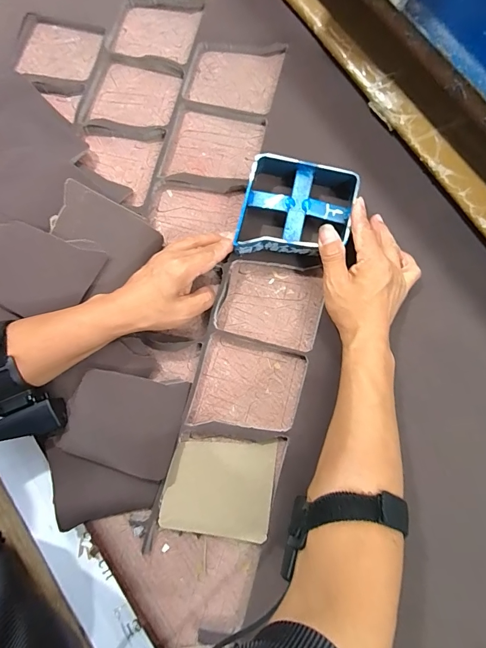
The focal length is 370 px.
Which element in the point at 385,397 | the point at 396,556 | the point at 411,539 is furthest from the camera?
the point at 411,539

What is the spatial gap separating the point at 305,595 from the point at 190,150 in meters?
0.464

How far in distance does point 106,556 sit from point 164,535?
0.220 feet

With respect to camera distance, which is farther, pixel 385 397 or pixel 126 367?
pixel 126 367

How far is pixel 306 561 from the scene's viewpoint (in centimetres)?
27.3

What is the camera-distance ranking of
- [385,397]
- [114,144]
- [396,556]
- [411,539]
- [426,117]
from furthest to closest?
[114,144] > [426,117] > [411,539] > [385,397] > [396,556]

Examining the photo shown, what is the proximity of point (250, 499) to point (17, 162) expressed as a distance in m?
0.454

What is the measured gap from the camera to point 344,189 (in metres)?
0.426

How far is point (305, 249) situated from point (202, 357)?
0.161 m

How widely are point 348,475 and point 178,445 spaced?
0.594ft

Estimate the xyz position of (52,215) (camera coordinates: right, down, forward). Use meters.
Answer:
(-0.211, -0.120, 0.409)

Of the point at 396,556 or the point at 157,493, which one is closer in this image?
the point at 396,556

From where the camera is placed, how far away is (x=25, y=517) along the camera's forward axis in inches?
16.10

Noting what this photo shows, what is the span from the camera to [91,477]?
1.268ft

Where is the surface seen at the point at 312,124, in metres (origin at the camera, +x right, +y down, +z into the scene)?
(0.088, -0.250, 0.464)

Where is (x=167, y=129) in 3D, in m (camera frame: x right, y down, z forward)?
(-0.092, -0.236, 0.450)

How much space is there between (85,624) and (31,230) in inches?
16.96

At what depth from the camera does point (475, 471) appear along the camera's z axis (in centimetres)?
39.6

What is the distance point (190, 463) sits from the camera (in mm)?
392

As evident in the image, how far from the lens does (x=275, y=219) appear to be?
1.387 feet

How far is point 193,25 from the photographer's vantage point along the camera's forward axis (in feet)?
1.589

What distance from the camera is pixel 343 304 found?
352 mm

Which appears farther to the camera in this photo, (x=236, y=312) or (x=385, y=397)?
(x=236, y=312)
